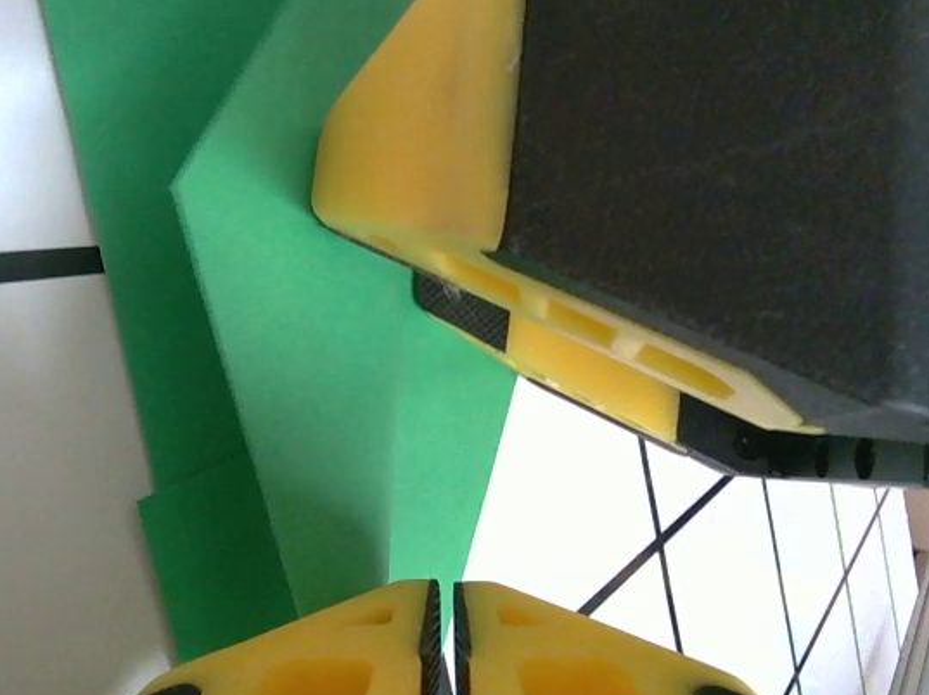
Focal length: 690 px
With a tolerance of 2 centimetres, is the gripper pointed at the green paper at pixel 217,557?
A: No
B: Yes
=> A
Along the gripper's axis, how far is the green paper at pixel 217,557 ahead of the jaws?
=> 1.0 centimetres.
